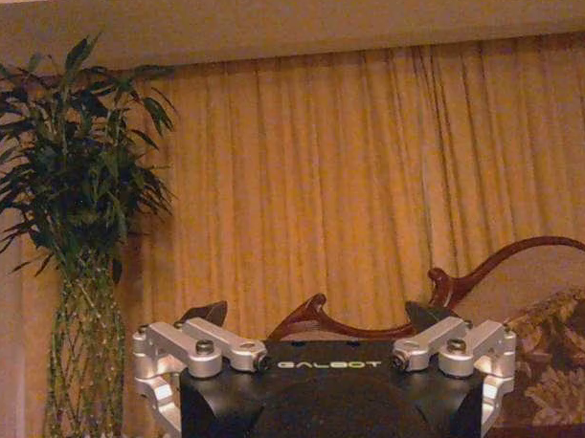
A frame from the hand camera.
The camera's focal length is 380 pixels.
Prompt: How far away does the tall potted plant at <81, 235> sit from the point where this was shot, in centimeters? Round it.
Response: 160 centimeters

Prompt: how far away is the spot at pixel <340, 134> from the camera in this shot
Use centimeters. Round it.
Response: 233 centimeters

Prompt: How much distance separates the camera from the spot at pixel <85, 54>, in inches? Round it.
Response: 62 inches

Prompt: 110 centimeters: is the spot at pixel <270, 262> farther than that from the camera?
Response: yes

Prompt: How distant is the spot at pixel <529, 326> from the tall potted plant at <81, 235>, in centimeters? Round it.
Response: 185 centimeters

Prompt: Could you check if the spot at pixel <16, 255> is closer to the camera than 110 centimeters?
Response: no

